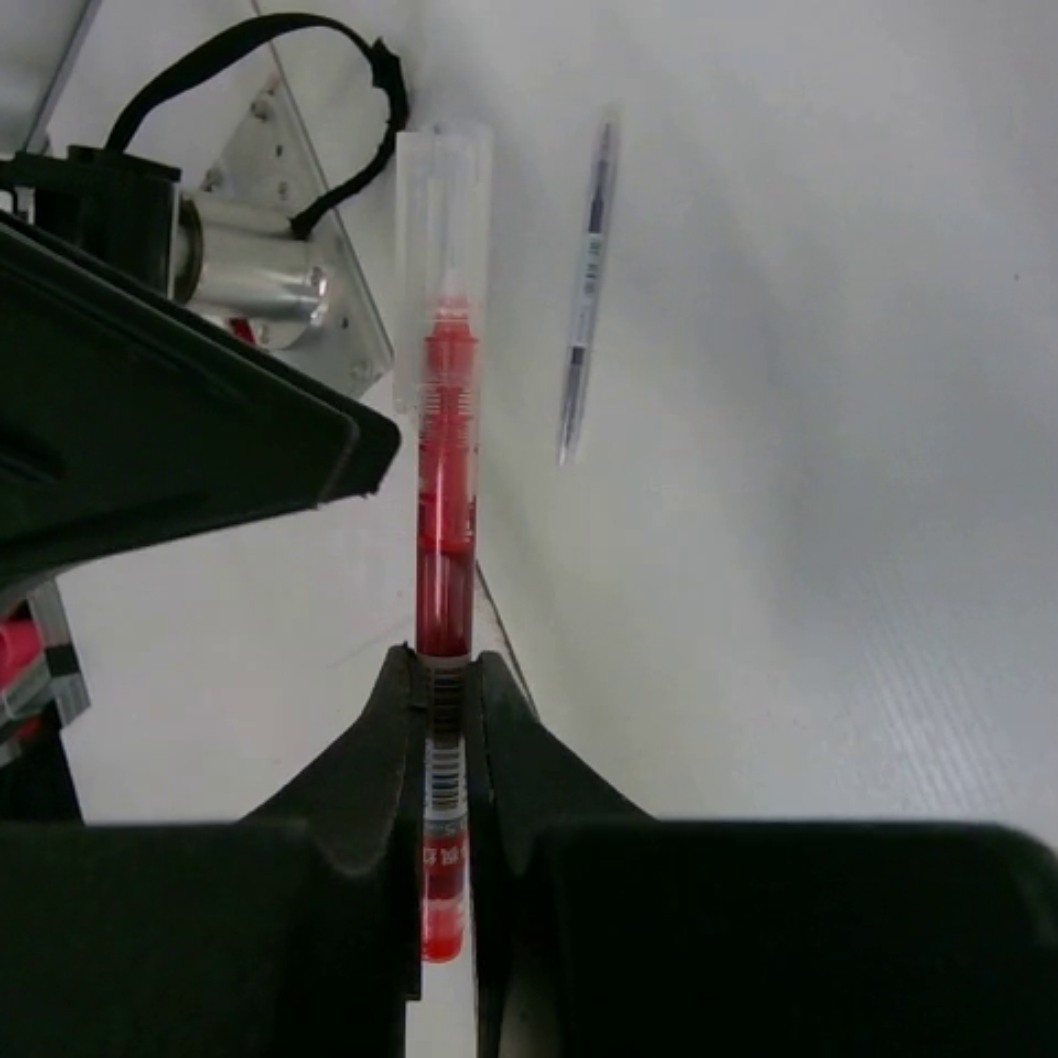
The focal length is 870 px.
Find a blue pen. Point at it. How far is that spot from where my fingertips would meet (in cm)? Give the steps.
Where the fingertips would meet: pixel (449, 666), depth: about 14.9 cm
Blue pen: pixel (605, 166), depth: about 37.0 cm
Forward = object depth - fingertip depth = 37.0 - 14.9 = 22.1 cm
Right of the fingertips: about 6.2 cm
Down from the fingertips: about -18.2 cm
Total distance = sqrt(forward^2 + right^2 + down^2) = sqrt(22.1^2 + 6.2^2 + (-18.2)^2) = 29.3 cm
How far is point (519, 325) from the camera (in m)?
0.411
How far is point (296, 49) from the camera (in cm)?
49.9
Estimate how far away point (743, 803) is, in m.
0.357
